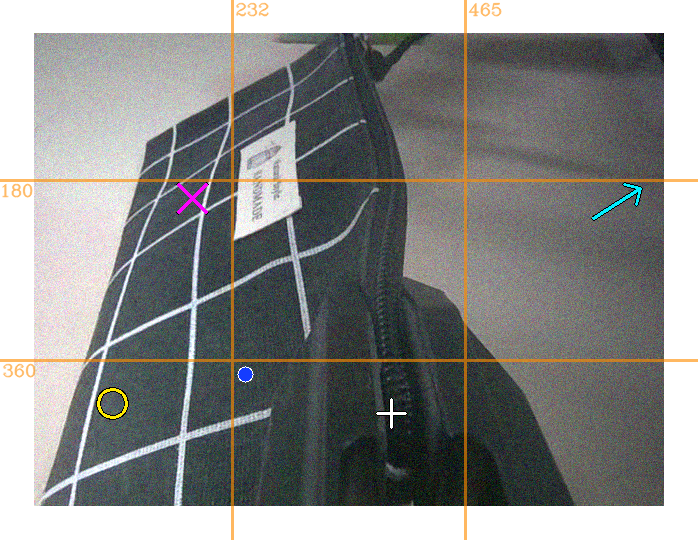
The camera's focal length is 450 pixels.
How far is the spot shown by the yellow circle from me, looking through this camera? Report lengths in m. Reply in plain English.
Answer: The spot shown by the yellow circle appears at a camera distance of 0.138 meters.
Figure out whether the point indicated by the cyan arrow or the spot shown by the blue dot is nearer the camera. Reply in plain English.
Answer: Between the spot shown by the blue dot and the point indicated by the cyan arrow, the one that comes first in depth is the spot shown by the blue dot.
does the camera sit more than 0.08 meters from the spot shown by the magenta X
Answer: yes
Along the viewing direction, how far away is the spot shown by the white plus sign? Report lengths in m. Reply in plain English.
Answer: Looking through the camera, the spot shown by the white plus sign is about 0.065 meters away.
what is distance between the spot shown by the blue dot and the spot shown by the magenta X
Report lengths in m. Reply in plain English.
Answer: The spot shown by the blue dot and the spot shown by the magenta X sit about 0.102 meters from each other.
